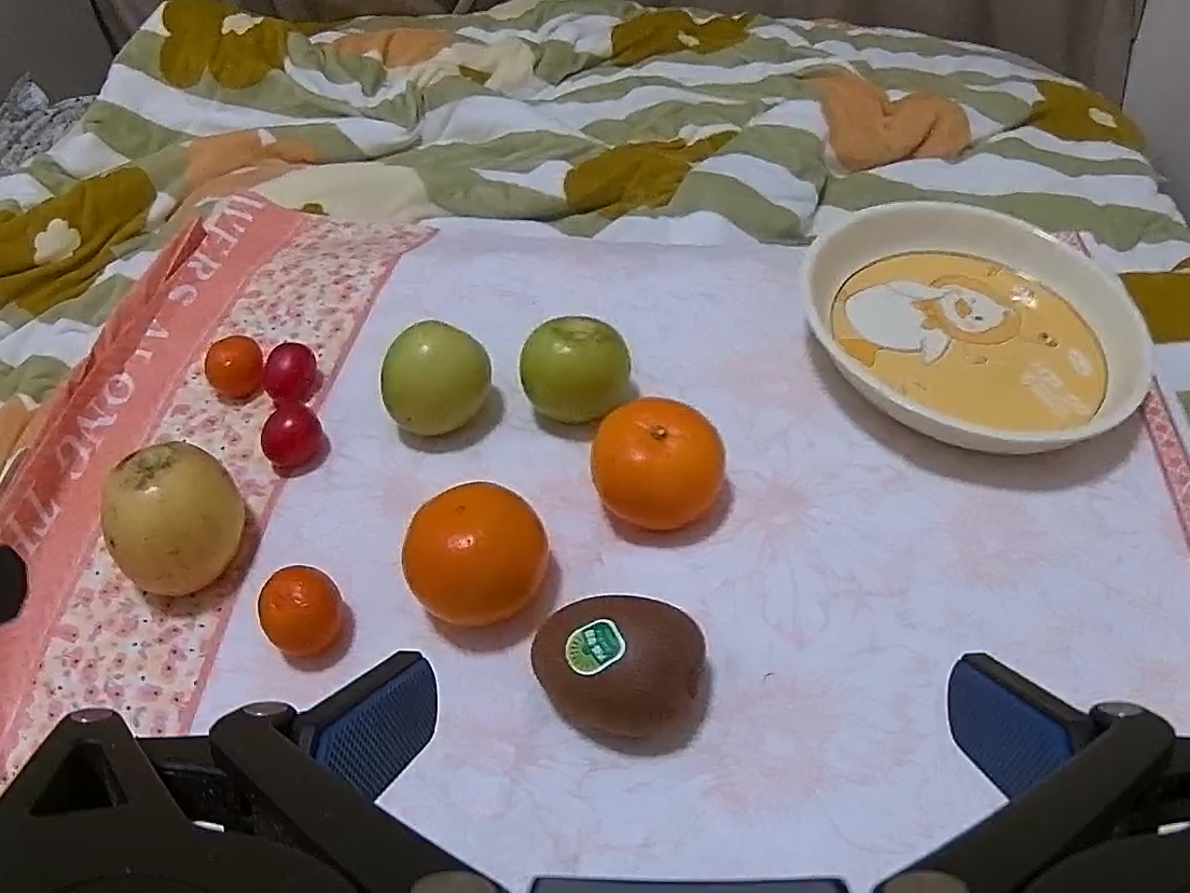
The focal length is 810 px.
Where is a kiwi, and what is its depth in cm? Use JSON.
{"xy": [618, 664], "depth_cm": 26.6}
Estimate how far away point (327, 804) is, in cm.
6.9
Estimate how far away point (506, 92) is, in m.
1.046
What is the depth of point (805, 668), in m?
0.306
